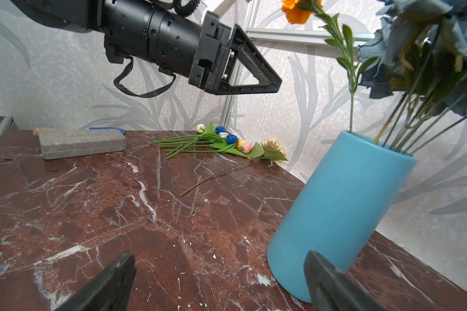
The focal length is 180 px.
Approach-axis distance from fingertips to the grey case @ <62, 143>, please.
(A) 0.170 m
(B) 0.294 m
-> B
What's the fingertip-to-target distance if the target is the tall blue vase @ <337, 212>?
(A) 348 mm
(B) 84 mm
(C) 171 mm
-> C
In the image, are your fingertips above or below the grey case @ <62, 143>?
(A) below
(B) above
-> A
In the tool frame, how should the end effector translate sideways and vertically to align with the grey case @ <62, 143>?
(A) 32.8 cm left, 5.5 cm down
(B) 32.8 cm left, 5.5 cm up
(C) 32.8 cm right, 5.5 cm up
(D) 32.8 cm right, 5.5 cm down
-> A
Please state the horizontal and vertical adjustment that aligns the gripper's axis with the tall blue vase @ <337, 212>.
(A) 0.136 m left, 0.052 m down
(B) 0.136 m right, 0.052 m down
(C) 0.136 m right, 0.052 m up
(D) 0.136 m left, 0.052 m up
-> B
